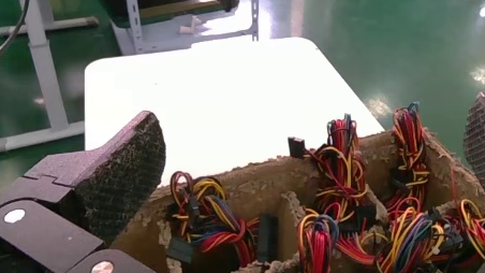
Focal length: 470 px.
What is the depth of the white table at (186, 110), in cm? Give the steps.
Actual size ≈ 52.9 cm
Edges: (86, 128), (346, 84)
Apparent size = √((346 − 86)² + (128 − 84)²) = 264 px
Distance = focal length × actual size ÷ apparent size = 470 × 52.9 ÷ 264 = 94.2 cm
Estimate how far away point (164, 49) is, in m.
1.645
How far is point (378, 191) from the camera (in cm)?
52.5
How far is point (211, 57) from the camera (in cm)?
109.3
